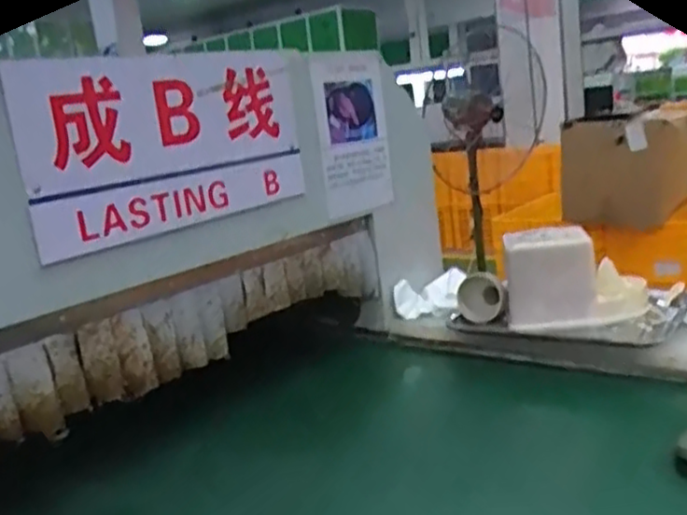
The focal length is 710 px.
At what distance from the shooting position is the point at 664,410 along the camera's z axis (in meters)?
1.101

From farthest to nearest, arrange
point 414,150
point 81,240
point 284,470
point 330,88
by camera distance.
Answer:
1. point 414,150
2. point 330,88
3. point 284,470
4. point 81,240

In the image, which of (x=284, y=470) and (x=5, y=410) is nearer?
(x=5, y=410)

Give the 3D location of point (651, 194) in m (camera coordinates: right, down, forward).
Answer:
(0.878, -0.180, 2.040)

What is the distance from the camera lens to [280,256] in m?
1.151

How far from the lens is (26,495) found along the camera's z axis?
0.909 metres

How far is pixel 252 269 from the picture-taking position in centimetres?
111.2

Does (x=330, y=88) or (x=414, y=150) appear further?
(x=414, y=150)

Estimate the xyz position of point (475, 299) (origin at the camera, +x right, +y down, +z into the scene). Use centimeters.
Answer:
(24.3, 7.7, 131.7)

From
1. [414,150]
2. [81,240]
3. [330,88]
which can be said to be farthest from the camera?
[414,150]

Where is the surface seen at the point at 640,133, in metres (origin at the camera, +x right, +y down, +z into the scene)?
(0.815, -0.339, 1.959)

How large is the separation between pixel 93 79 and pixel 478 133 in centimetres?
192.7

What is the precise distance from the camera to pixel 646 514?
77.6 centimetres

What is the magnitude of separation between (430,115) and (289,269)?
1.384m

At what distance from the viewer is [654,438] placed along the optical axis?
1096mm

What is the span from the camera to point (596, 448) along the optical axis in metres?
1.164

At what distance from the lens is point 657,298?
1240 mm

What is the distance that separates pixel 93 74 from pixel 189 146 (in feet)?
0.660

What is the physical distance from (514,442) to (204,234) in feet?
2.154

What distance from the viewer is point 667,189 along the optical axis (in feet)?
6.875

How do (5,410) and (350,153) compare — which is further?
(350,153)

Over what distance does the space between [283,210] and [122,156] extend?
302 mm

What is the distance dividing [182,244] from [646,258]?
5.333 feet
